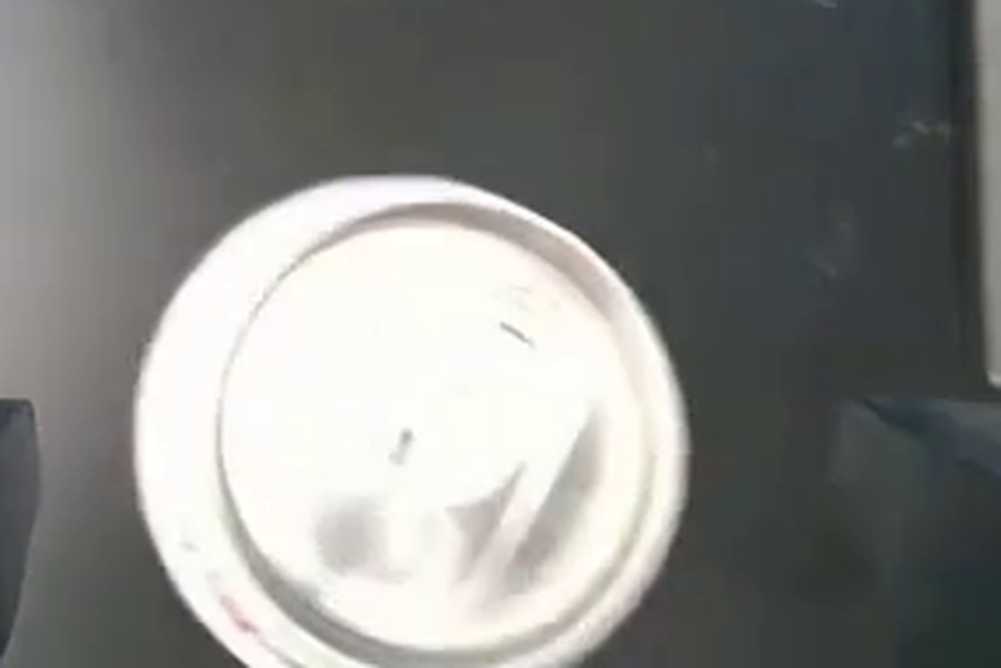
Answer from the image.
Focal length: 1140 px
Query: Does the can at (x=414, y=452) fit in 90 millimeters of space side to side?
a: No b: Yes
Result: b
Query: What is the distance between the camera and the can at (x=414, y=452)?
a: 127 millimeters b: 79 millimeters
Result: a
